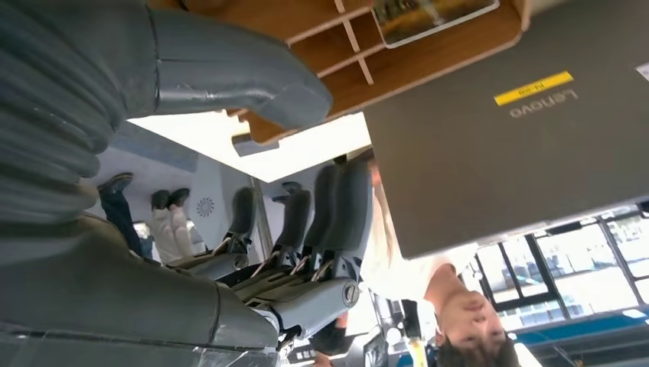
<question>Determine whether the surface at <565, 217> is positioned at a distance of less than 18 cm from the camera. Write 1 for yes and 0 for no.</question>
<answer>0</answer>
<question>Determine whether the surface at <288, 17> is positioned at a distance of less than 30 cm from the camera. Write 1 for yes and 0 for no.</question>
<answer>1</answer>
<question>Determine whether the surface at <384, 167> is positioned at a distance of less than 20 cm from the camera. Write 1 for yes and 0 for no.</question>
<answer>0</answer>
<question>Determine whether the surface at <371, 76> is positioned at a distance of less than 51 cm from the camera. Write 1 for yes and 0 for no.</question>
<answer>1</answer>
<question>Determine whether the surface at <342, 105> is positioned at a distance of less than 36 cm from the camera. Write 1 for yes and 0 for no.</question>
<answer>1</answer>
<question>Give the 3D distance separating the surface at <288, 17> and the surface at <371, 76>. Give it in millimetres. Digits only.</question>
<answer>64</answer>
